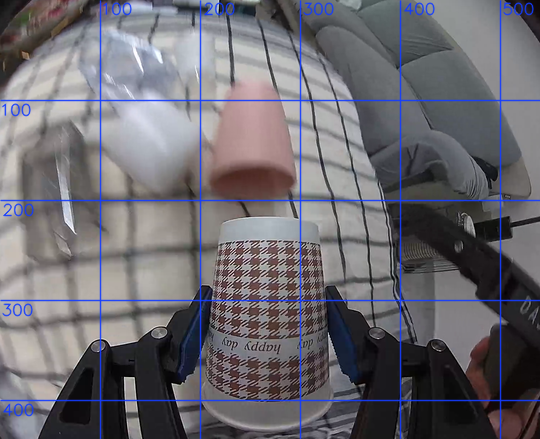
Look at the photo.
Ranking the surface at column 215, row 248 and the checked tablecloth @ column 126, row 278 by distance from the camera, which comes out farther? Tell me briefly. That would be the surface at column 215, row 248.
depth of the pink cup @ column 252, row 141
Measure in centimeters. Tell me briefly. I'd estimate 16.0 cm.
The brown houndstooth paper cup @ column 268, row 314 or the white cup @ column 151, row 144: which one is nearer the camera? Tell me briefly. Going with the brown houndstooth paper cup.
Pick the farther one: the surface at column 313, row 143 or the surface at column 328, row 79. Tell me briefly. That's the surface at column 328, row 79.
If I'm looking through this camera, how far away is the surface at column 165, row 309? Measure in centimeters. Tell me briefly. Roughly 16.2 cm.
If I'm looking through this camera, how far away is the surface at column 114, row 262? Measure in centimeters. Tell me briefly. It's 15.1 cm away.
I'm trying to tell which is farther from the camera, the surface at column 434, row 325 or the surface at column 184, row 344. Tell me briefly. I'd go with the surface at column 434, row 325.
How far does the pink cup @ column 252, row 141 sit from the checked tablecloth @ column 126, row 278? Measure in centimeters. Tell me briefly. Straight line: 15.1 cm.
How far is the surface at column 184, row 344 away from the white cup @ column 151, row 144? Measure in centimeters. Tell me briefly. That's roughly 12.7 cm.
